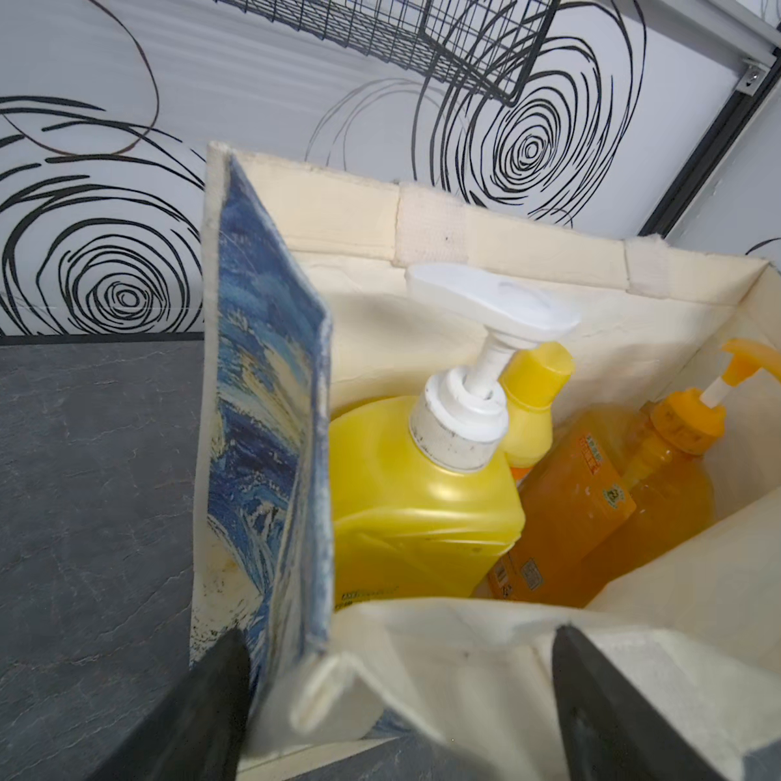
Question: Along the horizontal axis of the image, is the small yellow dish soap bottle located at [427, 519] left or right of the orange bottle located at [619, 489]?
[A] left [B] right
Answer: A

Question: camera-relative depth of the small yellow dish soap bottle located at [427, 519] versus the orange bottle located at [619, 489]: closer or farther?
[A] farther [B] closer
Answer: B

